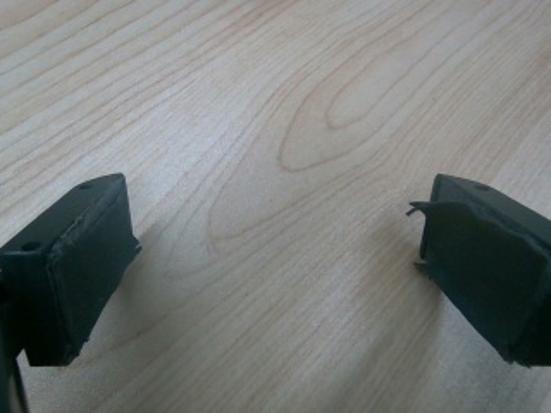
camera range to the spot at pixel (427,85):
129 mm
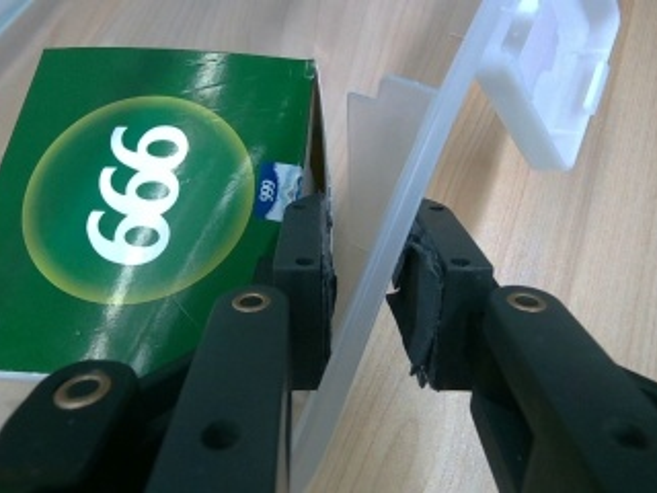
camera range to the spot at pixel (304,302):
77 mm
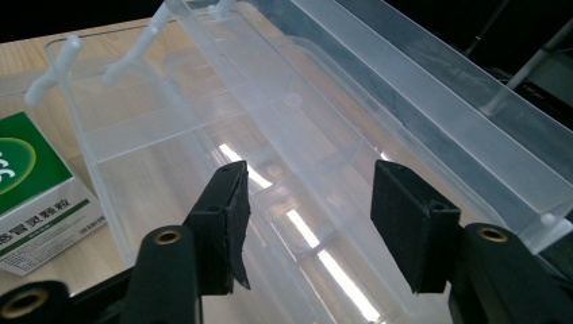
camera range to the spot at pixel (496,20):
1363 mm
